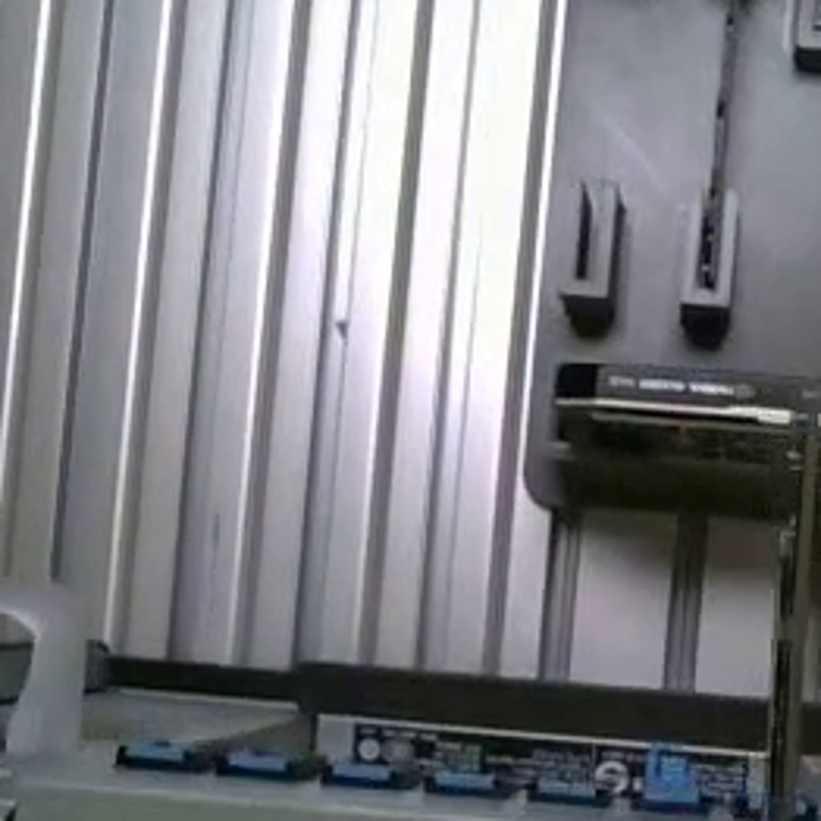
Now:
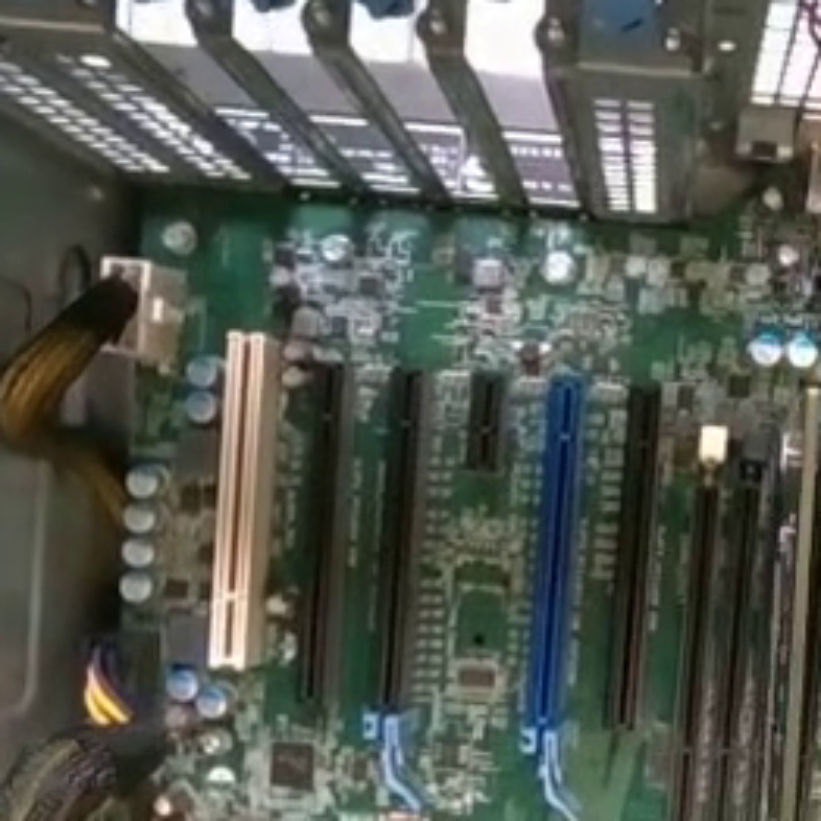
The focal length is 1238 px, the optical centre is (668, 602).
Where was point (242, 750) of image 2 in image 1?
out of view
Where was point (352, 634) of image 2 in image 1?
out of view
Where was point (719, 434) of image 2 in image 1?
out of view
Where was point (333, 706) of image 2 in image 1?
out of view
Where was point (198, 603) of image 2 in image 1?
out of view
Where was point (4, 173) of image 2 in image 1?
out of view
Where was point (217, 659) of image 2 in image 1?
out of view
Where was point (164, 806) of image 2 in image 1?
out of view
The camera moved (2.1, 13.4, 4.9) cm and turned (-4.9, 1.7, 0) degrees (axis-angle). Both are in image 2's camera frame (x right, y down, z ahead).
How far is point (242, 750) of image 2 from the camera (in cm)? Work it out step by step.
In image 1: out of view, so can't triangulate
Depth ≈ 32.9 cm
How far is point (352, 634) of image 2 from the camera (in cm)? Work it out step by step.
In image 1: out of view, so can't triangulate
Depth ≈ 32.7 cm
